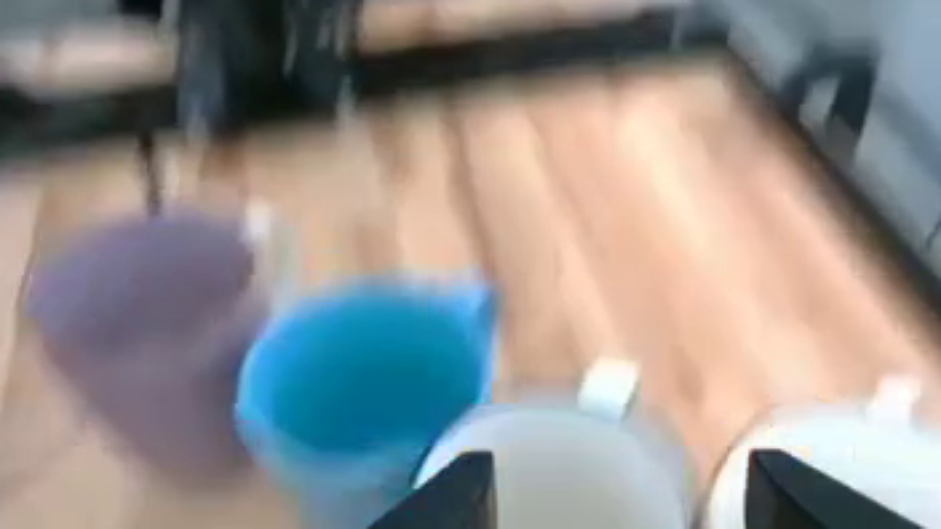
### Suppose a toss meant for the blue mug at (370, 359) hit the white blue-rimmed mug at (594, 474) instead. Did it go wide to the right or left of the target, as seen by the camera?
Right

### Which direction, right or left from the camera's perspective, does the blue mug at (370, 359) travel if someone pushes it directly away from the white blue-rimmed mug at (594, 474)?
Left

